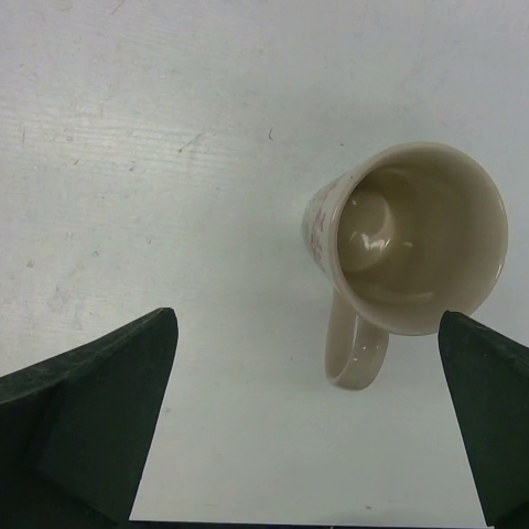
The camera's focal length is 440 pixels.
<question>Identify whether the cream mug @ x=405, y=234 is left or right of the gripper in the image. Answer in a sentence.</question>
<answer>To grasp the cream mug @ x=405, y=234, the jaws have to slide right.</answer>
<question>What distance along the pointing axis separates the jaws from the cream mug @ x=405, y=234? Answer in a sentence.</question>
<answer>The remaining forward travel before the fingers are even with the cream mug @ x=405, y=234 is 14 cm.</answer>
